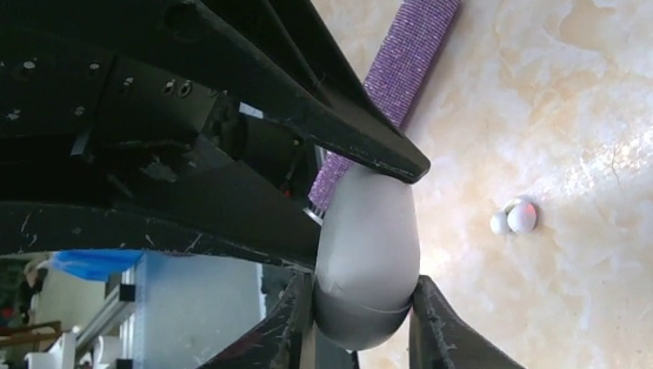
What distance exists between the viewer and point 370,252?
124 millimetres

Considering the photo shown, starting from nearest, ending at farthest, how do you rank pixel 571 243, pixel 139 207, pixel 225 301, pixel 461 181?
1. pixel 139 207
2. pixel 571 243
3. pixel 461 181
4. pixel 225 301

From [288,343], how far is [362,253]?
0.037m

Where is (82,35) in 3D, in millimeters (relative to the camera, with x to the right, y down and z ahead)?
(-49, -30, 111)

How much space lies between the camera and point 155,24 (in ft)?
0.381

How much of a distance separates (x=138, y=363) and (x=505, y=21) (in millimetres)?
698

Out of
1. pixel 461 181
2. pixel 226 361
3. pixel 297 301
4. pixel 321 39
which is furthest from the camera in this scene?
pixel 461 181

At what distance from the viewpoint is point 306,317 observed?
0.110 meters

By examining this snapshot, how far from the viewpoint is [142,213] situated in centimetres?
14.6

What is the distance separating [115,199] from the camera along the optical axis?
145 millimetres

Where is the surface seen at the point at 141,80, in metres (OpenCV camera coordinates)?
(-0.054, -0.030, 0.158)

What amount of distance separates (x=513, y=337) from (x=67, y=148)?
237 millimetres

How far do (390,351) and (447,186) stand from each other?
0.125 metres

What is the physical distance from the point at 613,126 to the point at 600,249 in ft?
0.214

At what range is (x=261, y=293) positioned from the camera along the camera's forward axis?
0.512 metres

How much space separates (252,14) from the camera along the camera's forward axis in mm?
156

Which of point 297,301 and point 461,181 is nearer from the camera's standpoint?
point 297,301

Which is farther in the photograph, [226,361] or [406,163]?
[406,163]

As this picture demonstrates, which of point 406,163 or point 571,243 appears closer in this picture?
point 406,163

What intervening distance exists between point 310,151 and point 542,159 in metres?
0.247

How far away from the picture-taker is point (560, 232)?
264 mm

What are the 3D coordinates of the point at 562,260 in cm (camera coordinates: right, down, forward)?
(12.7, 4.1, 25.9)

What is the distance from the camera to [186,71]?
0.125 m
